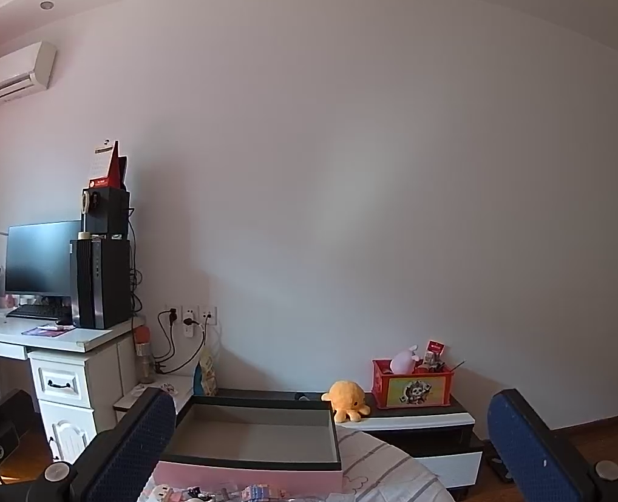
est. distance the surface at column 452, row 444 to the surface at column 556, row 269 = 1.10 m
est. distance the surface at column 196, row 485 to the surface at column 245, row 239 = 1.30 m
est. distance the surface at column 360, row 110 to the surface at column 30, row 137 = 1.90 m
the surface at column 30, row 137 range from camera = 1.70 m
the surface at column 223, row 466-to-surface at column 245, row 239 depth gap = 1.23 m
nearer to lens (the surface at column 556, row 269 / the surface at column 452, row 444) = The surface at column 452, row 444
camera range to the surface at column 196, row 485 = 0.44 m
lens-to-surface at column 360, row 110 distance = 1.71 m
